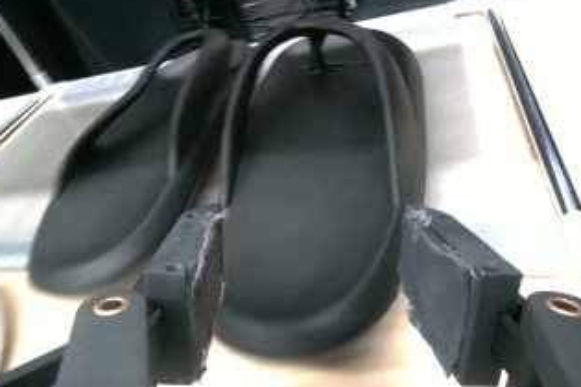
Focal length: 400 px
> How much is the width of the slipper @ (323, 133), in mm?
Something like 93 mm.
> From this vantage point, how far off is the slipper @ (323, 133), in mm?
Estimated at 214 mm.
